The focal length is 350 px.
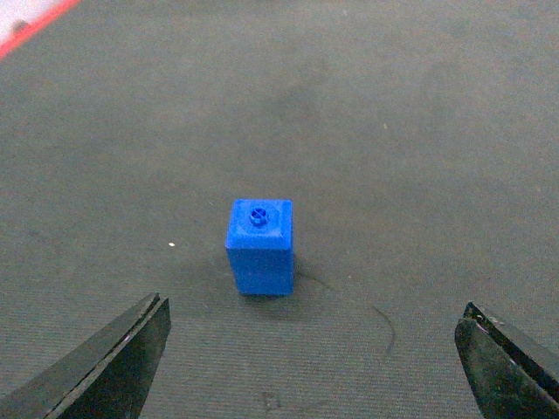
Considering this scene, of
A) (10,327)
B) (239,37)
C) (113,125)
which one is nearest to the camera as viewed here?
(10,327)

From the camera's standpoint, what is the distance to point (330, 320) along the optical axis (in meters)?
0.281

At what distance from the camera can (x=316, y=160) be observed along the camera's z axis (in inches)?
16.24

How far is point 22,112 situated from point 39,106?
23 mm

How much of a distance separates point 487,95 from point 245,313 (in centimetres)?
46.4

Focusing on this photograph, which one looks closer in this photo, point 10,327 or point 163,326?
point 163,326

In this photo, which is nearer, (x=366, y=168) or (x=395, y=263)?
(x=395, y=263)

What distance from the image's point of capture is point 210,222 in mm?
353

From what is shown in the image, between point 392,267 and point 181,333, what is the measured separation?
0.186 metres

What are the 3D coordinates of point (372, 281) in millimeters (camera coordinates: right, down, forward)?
(73, 54, 303)

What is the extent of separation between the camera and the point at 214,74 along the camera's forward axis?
562 millimetres

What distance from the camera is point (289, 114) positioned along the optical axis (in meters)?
0.480

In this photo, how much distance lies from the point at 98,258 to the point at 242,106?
0.922 feet

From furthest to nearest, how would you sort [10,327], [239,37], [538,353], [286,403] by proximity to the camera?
[239,37]
[10,327]
[286,403]
[538,353]

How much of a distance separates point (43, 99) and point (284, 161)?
1.306 feet

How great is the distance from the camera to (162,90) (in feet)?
1.751

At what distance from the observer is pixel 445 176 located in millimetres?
388

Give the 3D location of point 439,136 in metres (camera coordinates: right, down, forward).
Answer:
(0.190, -0.103, 0.439)

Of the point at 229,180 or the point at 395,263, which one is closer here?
the point at 395,263

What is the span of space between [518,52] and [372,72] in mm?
264

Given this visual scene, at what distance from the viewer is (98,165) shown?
0.419 metres

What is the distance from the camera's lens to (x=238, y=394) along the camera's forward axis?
24.8cm

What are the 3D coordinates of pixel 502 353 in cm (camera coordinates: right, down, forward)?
(5.0, 3.1, 8.1)
